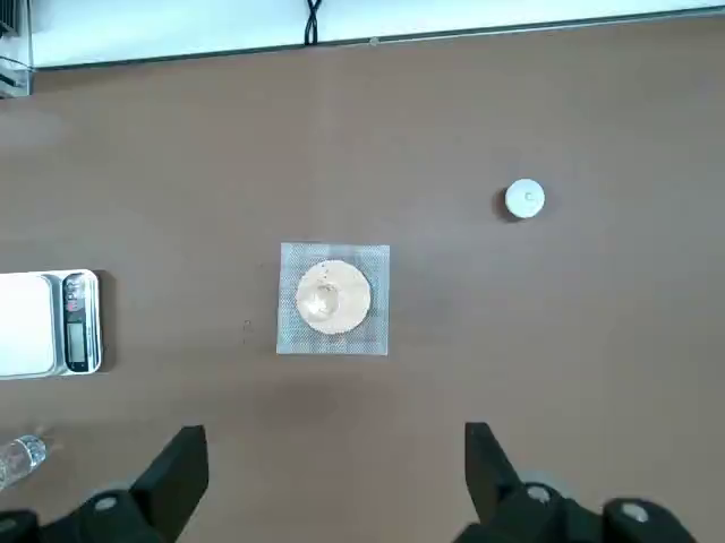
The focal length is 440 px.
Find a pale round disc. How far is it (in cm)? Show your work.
Location: (333, 291)
Edge pixels: (333, 260), (333, 334)
Span in the image = 334 - 260 = 74 px
Actual span: about 8.2 cm
Depth = focal length * actual span / span in the image = 440 * 8.2 / 74 = 48.8 cm
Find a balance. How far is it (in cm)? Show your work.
Location: (51, 308)
Edge pixels: (46, 272), (52, 375)
Span in the image = sqrt((52 - 46)^2 + (375 - 272)^2) = 103 px
Actual span: about 14.3 cm
Depth = focal length * actual span / span in the image = 440 * 14.3 / 103 = 61.1 cm
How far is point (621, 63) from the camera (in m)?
0.611
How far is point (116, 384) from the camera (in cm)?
63.1
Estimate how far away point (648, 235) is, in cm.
60.4
